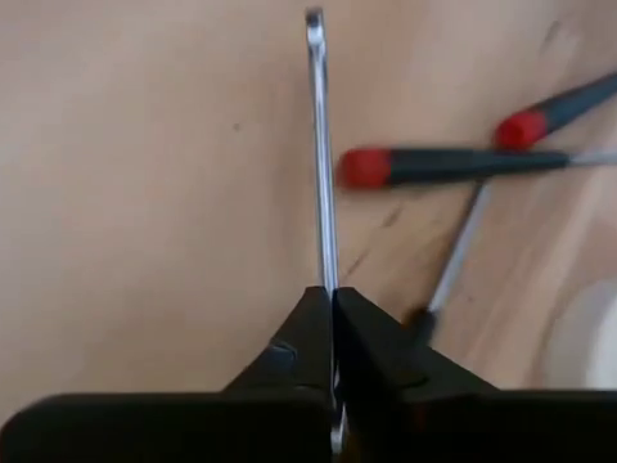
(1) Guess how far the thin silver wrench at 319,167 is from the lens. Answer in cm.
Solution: Around 12.7 cm
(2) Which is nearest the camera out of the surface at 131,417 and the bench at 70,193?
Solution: The surface at 131,417
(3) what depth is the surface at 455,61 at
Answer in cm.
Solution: Around 17.0 cm
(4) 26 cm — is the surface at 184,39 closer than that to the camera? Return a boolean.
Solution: True
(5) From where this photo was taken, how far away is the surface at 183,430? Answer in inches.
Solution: Around 1.4 in
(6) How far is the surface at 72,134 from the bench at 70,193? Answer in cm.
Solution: Around 1.7 cm
